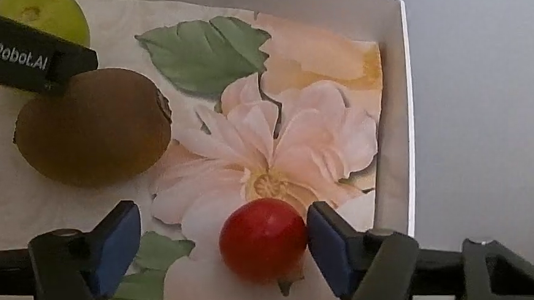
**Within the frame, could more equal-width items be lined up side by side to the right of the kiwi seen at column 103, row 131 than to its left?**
Yes

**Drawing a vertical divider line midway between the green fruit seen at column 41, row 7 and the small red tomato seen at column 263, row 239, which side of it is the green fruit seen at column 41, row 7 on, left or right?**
Left

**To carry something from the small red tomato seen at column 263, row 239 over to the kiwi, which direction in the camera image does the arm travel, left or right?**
Left

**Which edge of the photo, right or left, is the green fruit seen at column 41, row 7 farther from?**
Right

